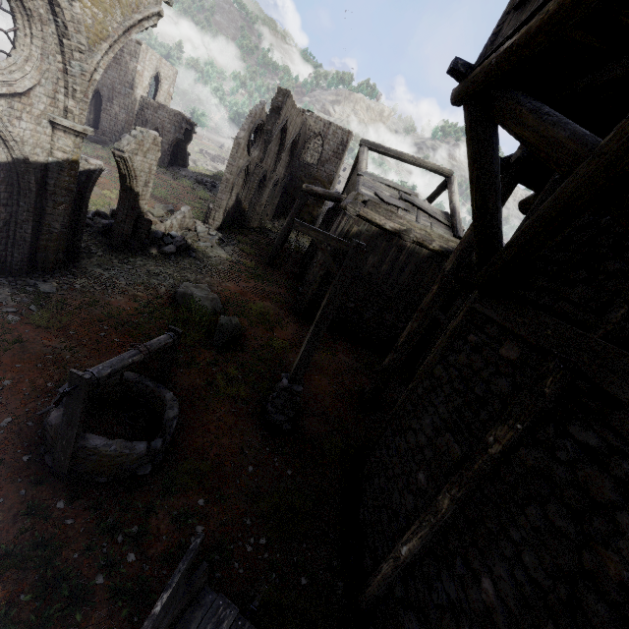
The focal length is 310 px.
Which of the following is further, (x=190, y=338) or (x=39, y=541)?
(x=190, y=338)

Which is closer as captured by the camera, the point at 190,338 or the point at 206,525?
the point at 206,525

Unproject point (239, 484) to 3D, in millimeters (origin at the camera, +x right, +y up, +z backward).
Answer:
(-1448, -3266, -6059)

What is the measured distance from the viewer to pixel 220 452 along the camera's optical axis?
21.3 ft

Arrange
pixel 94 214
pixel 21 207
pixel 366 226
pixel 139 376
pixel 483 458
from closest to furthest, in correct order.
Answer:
pixel 483 458
pixel 139 376
pixel 21 207
pixel 366 226
pixel 94 214

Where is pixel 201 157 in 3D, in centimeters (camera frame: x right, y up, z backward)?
(-2211, 3079, -6178)

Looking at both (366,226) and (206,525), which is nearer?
(206,525)

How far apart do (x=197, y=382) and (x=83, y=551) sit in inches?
154

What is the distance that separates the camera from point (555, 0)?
9.16 feet

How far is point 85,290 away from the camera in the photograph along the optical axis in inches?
362

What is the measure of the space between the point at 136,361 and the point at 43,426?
176cm

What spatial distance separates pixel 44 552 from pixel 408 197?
14.7 meters

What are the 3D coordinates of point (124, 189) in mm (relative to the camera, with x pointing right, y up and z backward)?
(-6817, 4492, -11273)

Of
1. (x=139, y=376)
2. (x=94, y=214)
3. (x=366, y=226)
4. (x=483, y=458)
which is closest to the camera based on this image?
(x=483, y=458)

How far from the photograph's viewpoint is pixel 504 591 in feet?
10.7

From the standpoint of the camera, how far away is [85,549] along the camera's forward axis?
4.25m

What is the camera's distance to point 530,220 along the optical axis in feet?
13.0

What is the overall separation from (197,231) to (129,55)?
98.2ft

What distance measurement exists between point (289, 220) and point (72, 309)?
11.5 metres

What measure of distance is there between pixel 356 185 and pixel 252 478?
12.0 metres

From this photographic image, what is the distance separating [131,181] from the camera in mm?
11164

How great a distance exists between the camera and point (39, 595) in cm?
374

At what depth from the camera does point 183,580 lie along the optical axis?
3.52 meters
